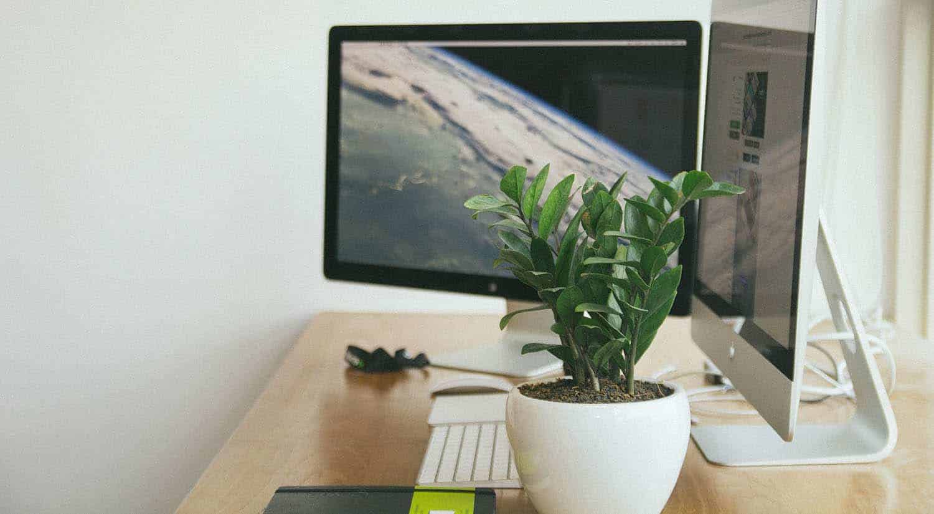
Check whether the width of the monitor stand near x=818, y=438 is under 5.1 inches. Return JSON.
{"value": false}
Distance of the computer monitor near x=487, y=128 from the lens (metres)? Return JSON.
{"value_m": 1.83}
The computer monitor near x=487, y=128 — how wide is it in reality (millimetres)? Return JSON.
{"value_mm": 537}
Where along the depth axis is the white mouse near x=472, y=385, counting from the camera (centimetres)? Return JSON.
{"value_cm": 172}
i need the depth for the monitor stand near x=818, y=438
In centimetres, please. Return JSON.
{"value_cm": 153}
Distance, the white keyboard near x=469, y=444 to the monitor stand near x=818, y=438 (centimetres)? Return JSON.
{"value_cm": 40}
